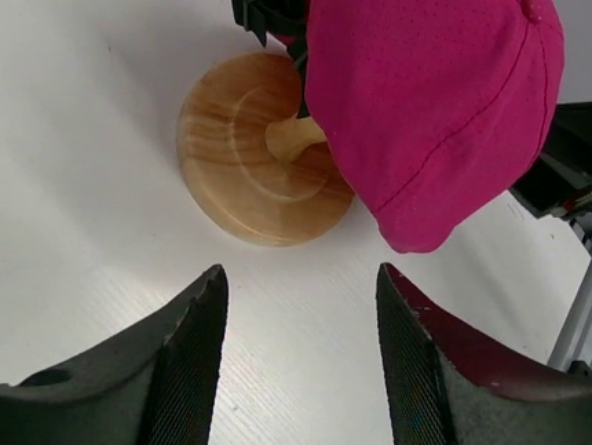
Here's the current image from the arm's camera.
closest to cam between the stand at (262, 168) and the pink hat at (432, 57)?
The pink hat
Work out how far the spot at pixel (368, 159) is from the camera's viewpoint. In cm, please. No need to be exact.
24 cm
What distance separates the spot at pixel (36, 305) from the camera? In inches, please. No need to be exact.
13 in
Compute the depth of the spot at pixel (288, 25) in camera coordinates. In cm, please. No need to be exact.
25 cm
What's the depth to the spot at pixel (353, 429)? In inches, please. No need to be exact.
16 in
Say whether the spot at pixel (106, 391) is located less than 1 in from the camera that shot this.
No
